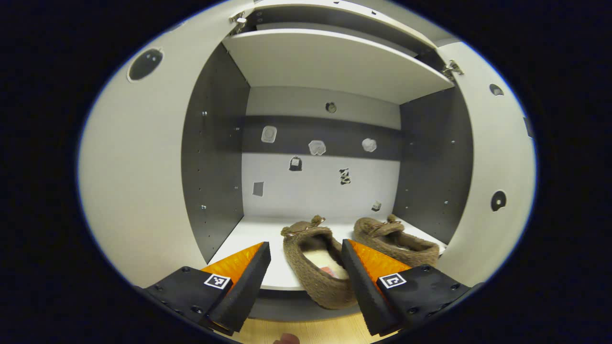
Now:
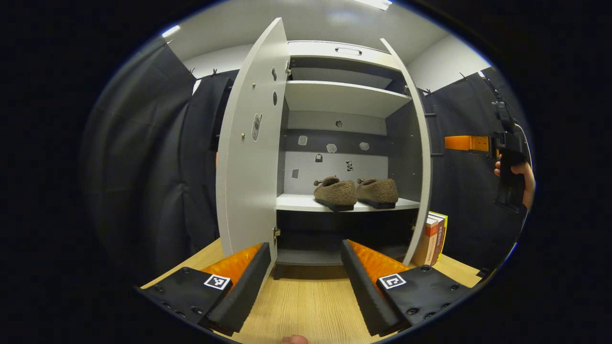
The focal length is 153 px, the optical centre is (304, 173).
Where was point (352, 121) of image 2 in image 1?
[353, 104]
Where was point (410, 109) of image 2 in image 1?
[454, 101]
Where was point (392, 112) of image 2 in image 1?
[415, 98]
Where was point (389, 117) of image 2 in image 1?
[408, 105]
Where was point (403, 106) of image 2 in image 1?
[437, 93]
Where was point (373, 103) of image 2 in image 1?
[392, 79]
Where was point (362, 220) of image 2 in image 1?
hidden
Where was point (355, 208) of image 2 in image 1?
hidden
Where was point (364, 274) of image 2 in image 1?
on the gripper
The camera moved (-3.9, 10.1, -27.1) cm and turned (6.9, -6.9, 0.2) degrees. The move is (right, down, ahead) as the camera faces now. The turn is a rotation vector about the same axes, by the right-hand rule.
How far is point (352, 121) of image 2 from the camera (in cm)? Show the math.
Match in image 1: (353, 104)
Lens distortion: too large to triangulate
Depth by eye ≈ 66.6 cm
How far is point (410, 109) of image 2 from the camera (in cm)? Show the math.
Match in image 1: (454, 101)
Lens distortion: too large to triangulate
Depth by eye ≈ 44.5 cm
